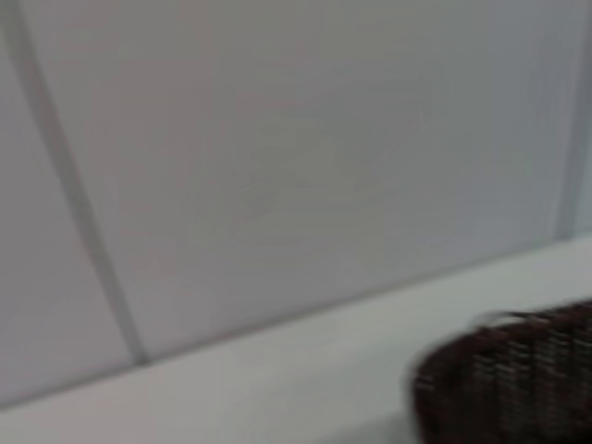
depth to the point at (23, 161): 42.3 cm
